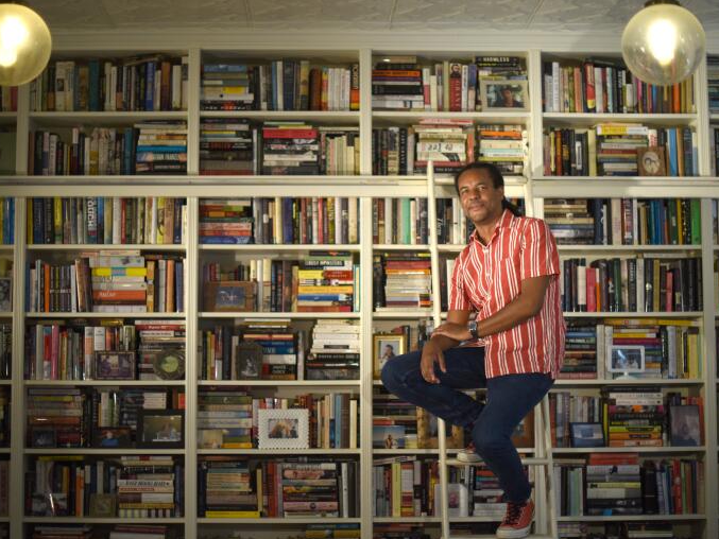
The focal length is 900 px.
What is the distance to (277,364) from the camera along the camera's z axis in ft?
14.3

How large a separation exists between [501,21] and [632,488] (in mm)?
2313

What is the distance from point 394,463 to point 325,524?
45 cm

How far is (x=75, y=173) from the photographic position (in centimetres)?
444

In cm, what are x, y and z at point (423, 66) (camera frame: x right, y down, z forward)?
(32, -104, 463)

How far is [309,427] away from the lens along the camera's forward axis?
169 inches

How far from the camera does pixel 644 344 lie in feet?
14.5

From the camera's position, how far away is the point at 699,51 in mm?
2758

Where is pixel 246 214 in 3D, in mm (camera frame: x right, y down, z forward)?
(-553, -269, 4415)

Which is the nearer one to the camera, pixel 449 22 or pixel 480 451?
pixel 480 451

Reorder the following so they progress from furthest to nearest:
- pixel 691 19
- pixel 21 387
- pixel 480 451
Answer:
pixel 21 387, pixel 480 451, pixel 691 19

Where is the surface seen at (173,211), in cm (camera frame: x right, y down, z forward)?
(-90, -28, 435)

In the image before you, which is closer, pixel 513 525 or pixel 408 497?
pixel 513 525

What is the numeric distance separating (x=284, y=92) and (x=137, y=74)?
2.40 ft

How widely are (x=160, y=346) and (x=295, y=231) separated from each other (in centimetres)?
85

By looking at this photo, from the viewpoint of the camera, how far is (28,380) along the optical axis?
13.9 ft

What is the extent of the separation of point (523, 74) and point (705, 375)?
5.59 ft

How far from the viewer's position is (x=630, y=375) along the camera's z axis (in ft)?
14.4

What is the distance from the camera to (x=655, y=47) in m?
2.73

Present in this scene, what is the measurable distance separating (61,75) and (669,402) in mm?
3386

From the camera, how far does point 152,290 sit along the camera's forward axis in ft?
14.2

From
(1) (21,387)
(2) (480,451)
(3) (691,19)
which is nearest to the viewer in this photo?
(3) (691,19)

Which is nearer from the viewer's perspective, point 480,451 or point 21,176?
point 480,451
